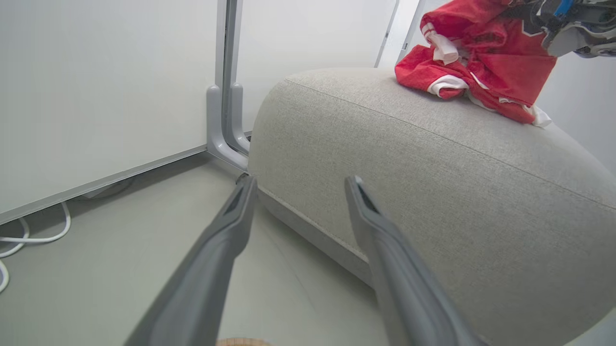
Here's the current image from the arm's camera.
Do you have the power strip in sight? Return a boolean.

False

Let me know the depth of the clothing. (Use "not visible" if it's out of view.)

32.4cm

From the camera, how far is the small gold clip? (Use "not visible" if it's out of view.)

not visible

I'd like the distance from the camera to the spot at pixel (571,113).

94.6cm

